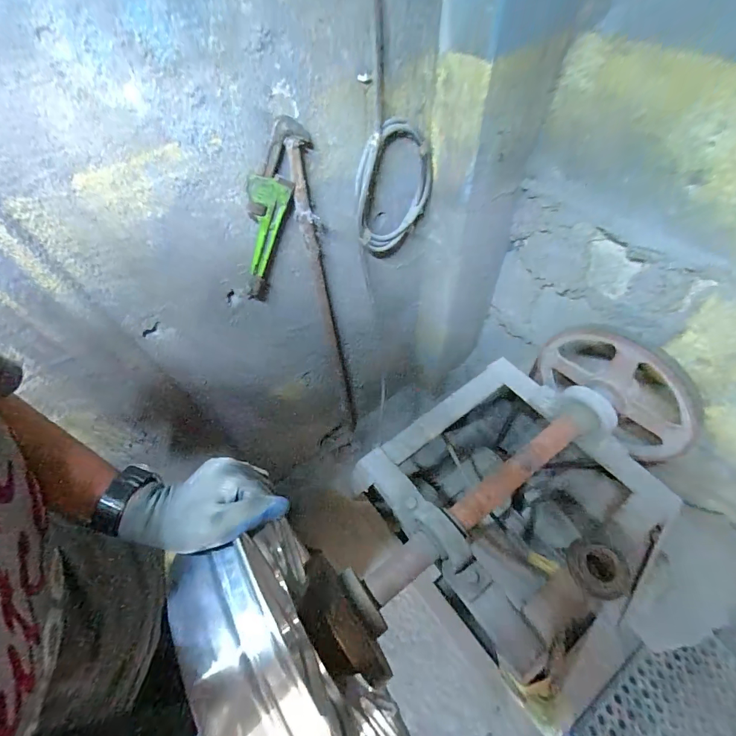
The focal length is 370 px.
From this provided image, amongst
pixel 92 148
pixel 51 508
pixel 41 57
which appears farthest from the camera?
pixel 92 148

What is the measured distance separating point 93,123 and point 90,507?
1.335ft

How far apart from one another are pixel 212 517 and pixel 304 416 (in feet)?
2.36

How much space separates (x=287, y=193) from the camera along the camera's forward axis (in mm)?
579

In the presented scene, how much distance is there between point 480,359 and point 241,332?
0.76m

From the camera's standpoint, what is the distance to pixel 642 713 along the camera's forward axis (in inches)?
34.91

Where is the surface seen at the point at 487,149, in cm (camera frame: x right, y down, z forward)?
(21.5, -39.5, 67.4)

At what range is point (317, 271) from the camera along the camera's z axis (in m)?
0.73

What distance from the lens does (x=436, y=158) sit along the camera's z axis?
2.334 ft

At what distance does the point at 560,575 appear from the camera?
0.55 meters

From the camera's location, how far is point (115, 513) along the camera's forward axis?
34.1 centimetres

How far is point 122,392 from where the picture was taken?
2.204 ft

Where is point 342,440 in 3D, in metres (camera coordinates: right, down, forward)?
(-0.087, 0.252, 1.297)

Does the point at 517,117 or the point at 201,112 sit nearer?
the point at 201,112

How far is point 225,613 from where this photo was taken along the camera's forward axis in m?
0.32

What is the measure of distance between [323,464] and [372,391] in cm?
29.6

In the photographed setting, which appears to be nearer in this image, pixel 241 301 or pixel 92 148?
pixel 92 148

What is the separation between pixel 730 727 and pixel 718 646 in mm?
156

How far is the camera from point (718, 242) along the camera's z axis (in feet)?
1.94

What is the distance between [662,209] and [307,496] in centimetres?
114.4

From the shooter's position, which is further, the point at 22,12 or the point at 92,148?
the point at 92,148

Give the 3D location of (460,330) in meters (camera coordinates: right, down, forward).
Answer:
(0.288, -0.115, 1.162)

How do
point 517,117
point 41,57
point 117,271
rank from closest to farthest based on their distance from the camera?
point 41,57
point 117,271
point 517,117
